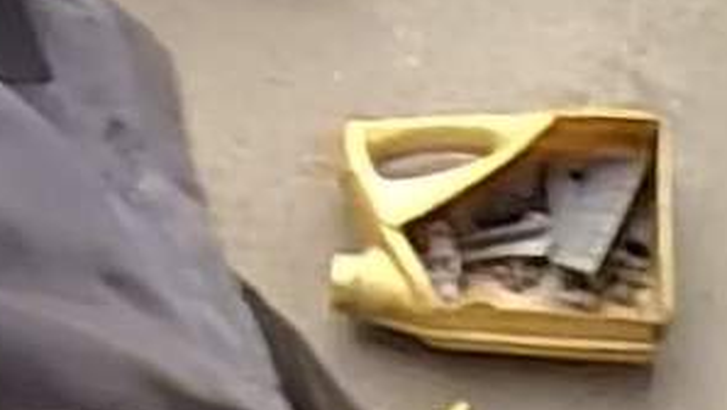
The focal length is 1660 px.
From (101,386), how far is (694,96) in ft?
4.317

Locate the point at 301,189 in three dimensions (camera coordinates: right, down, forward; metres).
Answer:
(-0.057, -0.015, 1.529)

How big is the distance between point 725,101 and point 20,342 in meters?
1.354

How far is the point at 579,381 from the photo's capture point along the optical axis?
147.6 centimetres

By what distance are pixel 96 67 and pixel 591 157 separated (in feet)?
3.296

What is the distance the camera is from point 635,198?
1483mm

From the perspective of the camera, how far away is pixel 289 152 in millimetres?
1539

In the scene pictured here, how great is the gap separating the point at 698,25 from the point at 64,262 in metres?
1.315

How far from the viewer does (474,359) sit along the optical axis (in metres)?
1.474

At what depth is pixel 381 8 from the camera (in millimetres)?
1624

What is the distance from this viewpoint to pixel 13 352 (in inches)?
12.94

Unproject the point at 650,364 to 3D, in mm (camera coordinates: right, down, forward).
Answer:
(245, 137, 1444)

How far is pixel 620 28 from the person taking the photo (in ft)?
5.349

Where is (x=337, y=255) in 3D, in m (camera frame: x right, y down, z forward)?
(-0.022, 0.043, 1.431)

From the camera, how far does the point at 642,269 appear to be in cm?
146.5

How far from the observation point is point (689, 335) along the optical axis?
1499 mm

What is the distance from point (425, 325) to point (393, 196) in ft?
0.379

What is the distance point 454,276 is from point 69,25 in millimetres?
932
